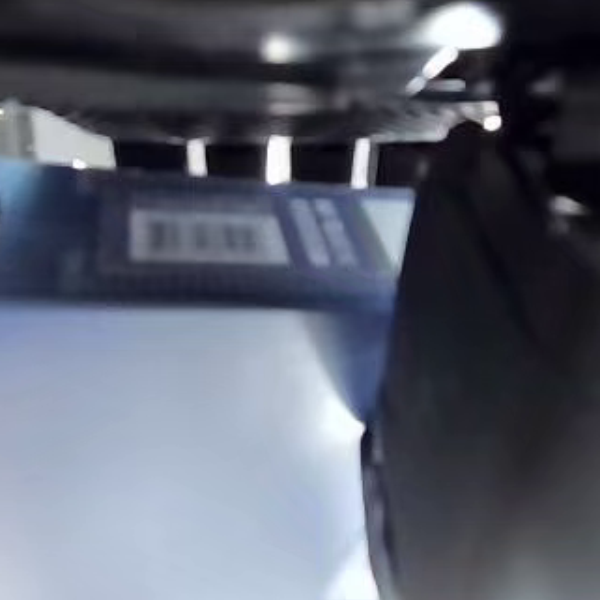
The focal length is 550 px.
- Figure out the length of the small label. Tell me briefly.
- Best guess, 0.021 meters.
